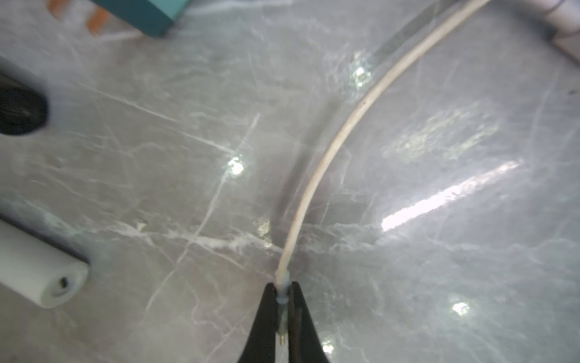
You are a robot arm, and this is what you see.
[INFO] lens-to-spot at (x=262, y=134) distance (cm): 9
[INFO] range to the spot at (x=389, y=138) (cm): 8
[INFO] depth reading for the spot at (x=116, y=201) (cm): 12
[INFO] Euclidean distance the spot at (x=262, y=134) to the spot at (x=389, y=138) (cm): 6
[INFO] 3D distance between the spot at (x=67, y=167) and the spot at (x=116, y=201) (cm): 4
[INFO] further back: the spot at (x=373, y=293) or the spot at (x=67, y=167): spot at (x=67, y=167)
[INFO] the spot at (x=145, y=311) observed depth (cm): 13
